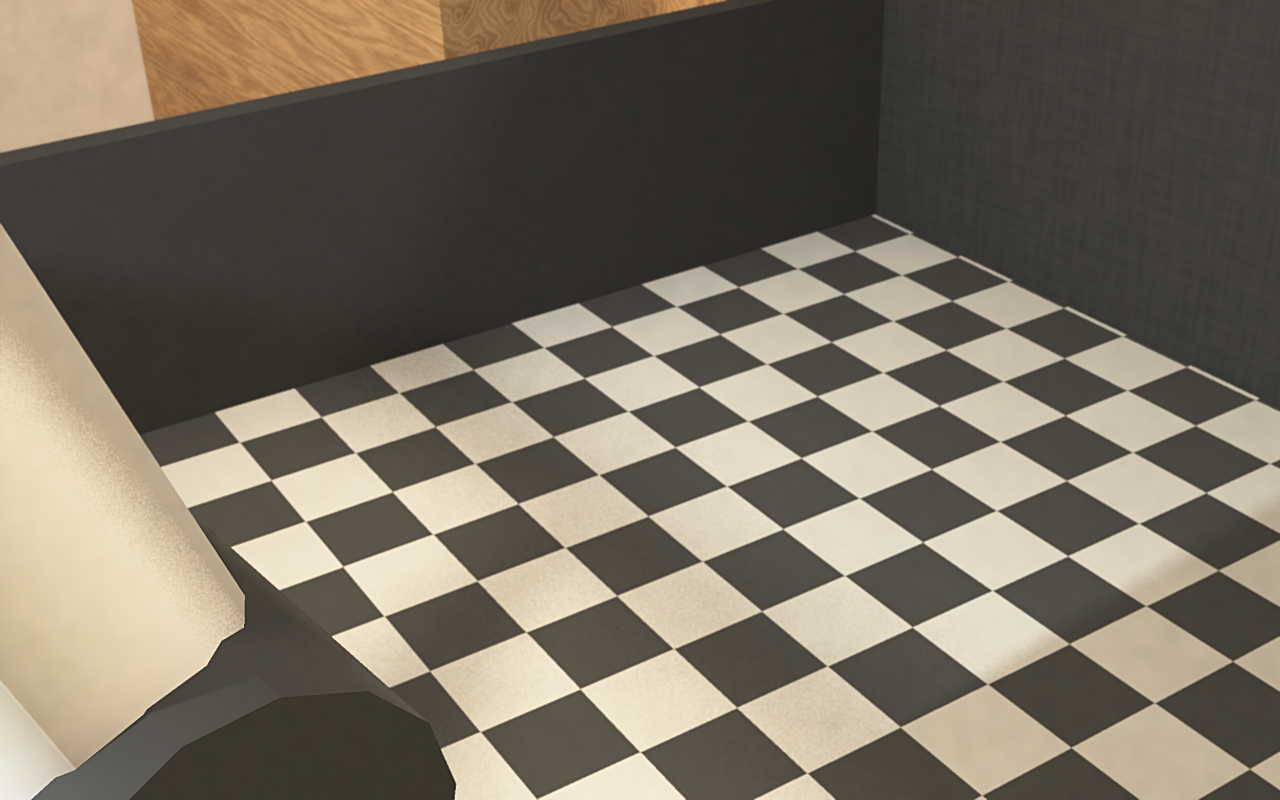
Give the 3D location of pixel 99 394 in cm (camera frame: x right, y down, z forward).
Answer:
(-10.6, -0.1, 31.2)

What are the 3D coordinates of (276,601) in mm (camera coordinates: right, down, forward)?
(-86, 47, 373)

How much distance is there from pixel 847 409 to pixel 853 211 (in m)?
0.27

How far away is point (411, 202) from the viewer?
0.93m

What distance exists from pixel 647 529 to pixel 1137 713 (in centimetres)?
25.1

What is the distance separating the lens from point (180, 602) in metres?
0.32

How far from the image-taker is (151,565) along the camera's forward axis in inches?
12.44

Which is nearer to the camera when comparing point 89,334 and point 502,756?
point 502,756

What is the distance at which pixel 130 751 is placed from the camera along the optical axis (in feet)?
1.03

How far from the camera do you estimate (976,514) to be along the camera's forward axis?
792 mm

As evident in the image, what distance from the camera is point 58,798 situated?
314 mm

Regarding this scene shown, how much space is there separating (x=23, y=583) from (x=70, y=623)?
0.01 m

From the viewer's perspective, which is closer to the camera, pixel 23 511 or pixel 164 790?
pixel 23 511

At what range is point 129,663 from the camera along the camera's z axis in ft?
1.03

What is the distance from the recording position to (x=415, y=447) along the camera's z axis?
2.851 ft

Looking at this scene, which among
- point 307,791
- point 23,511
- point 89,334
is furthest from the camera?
point 89,334

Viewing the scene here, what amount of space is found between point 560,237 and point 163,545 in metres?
0.69

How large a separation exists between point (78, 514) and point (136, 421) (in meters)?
0.62

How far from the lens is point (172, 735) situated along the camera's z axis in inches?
12.28

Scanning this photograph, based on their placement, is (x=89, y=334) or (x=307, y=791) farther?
(x=89, y=334)

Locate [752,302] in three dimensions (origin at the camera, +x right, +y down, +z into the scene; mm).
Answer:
(72, -62, 1013)

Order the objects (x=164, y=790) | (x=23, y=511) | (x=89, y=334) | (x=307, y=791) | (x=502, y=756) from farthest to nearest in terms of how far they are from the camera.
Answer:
(x=89, y=334) > (x=502, y=756) > (x=307, y=791) > (x=164, y=790) > (x=23, y=511)

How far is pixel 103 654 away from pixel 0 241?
0.08m
